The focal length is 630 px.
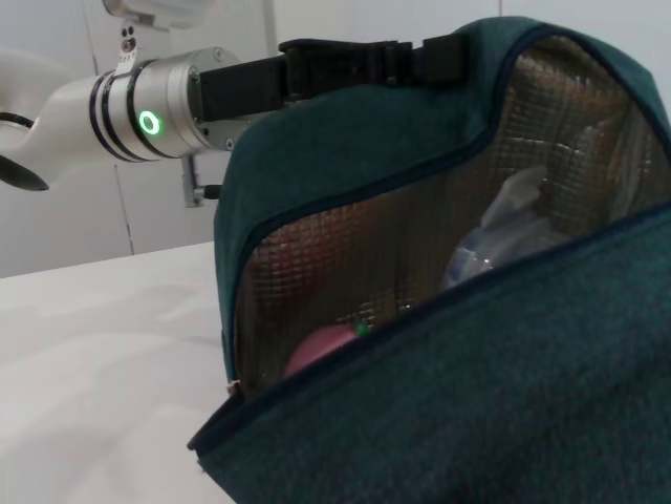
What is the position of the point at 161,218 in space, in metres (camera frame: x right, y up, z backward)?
(-0.420, 0.082, -1.479)

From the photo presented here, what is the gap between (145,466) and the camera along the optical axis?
1.202 ft

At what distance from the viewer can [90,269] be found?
674 mm

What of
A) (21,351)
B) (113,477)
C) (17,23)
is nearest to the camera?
(113,477)

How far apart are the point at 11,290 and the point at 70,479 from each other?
0.337 metres

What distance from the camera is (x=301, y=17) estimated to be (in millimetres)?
1210

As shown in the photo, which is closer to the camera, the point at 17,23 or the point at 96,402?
the point at 96,402

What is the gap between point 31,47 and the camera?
4.239 ft

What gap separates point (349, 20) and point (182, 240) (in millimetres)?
716

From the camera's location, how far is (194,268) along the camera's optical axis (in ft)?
2.194

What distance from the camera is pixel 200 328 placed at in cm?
53.5

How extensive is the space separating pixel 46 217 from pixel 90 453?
3.772ft

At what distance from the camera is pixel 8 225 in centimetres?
137.8

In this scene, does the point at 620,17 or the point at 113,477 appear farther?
the point at 620,17

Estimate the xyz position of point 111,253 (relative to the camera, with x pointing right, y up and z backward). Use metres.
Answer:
(-0.532, 0.002, -1.471)

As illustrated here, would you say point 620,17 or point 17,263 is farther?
point 17,263

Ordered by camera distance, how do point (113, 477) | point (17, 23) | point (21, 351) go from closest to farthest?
point (113, 477), point (21, 351), point (17, 23)

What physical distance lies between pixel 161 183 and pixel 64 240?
0.811 ft

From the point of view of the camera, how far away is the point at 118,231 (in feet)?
4.783

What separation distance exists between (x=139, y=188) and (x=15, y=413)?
3.532ft

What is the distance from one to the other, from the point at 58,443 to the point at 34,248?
3.763 feet

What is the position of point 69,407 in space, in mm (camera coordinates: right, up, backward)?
(-182, -103, -428)

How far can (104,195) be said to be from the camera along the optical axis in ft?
4.669
